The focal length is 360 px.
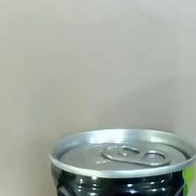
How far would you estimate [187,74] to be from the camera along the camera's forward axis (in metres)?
0.142

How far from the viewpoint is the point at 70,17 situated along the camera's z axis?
141mm

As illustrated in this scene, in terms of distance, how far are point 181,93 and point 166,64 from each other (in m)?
0.014

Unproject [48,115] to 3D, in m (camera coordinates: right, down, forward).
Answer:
(-0.021, 0.007, 0.147)

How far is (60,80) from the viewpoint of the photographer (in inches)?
5.70

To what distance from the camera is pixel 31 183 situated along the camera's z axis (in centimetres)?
15.2

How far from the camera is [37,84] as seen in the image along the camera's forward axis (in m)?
0.145

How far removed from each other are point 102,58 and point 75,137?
0.034m

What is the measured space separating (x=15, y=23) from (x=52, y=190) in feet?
0.241

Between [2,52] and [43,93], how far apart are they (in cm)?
2.4

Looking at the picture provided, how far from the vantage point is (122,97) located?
14.5 cm

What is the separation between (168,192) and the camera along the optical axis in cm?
10.3

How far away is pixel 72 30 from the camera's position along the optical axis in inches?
5.56

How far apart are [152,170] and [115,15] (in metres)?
0.067

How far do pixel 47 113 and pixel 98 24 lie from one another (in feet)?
0.136

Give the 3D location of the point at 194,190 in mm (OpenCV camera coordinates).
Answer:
(43, 41, 150)

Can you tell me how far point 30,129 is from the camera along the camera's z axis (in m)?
0.149

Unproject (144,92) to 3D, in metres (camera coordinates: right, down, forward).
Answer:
(0.019, -0.002, 0.144)
